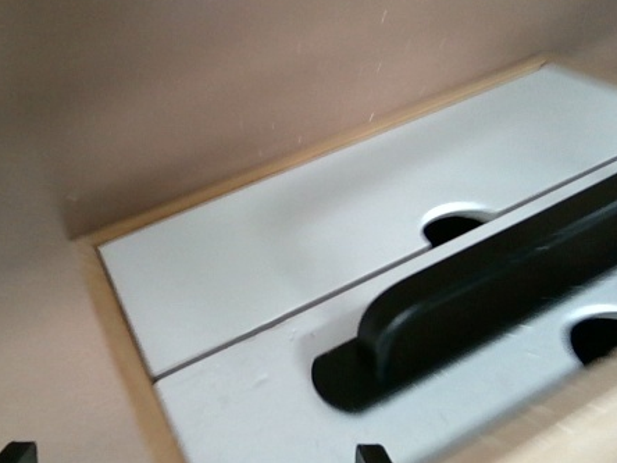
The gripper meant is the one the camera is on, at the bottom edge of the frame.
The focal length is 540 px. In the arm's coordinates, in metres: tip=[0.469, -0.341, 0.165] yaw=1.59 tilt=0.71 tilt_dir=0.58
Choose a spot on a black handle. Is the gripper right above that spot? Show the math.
Black handle: at (506, 288)
Going straight down, the gripper lands at: (80, 197)
Error right in the image ≈ 0.145 m
Error up in the image ≈ -0.002 m
Image right, in the arm's axes = (cos(yaw), sin(yaw)) = (cos(1.59), sin(1.59)) = (-0.019, 1.000)
Image up, in the arm's axes = (-sin(yaw), cos(yaw)) = (-1.000, -0.019)
Move = error right * image right + error up * image up = 0.145 * (-0.019, 1.000) + (-0.002) * (-1.000, -0.019) = (-0.001, 0.145) m
Target = tip + move = (0.469, -0.341) + (-0.001, 0.145) = (0.468, -0.196) m
Length of the move = sqrt((-0.001)^2 + 0.145^2) = 0.145 m
Lined up (within 0.02 m)? 0.145 >= 0.02, so no
